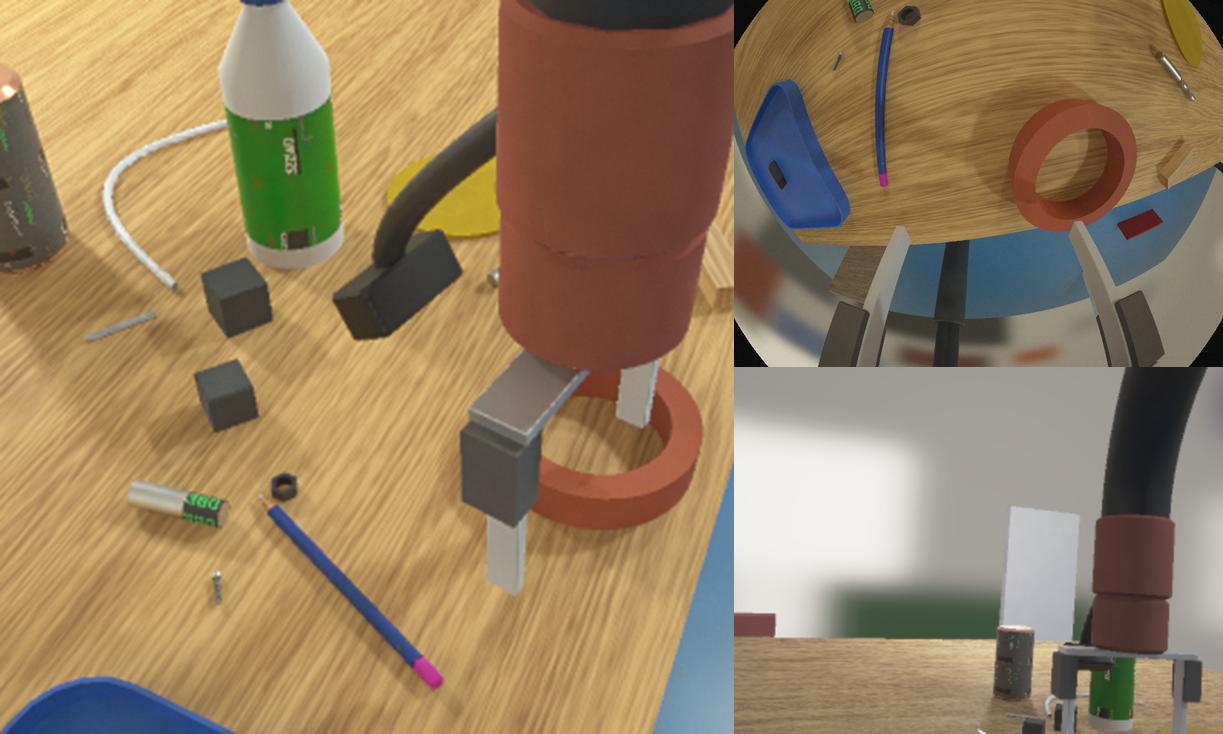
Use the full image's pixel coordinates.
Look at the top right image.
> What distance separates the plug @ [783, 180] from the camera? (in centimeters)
12.9
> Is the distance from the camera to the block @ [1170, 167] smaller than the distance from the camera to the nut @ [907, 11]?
no
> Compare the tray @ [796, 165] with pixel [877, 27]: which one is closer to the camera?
pixel [877, 27]
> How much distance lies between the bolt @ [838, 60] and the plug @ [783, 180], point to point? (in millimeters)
194
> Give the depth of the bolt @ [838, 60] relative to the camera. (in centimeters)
7.5
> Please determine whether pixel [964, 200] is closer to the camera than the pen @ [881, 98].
no
